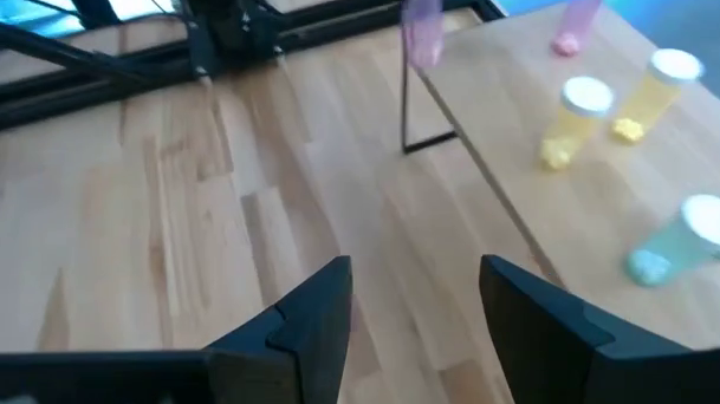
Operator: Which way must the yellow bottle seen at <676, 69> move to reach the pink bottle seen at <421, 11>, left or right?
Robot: left
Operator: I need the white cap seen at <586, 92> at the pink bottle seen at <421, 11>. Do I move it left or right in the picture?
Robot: left
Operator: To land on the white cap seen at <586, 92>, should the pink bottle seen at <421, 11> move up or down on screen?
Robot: down
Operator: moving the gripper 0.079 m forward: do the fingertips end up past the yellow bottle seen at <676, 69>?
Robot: no
